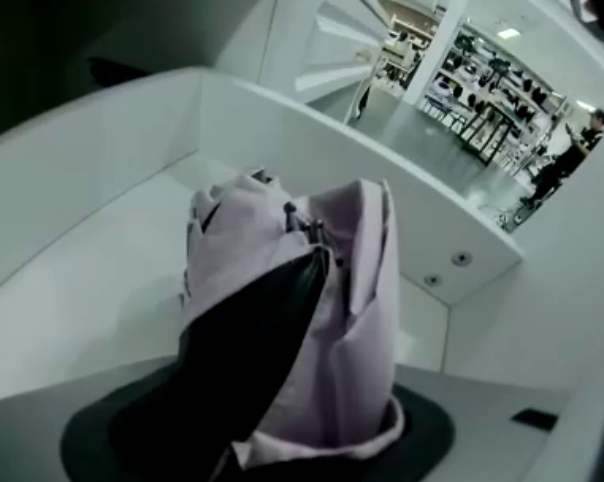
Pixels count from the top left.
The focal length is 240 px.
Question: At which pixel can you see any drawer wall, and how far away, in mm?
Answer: (40,192), 92 mm

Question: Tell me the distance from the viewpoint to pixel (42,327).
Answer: 88 mm

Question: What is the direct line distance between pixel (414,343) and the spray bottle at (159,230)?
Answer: This photo doesn't show any spray bottle.

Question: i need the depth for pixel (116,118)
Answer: 118 mm

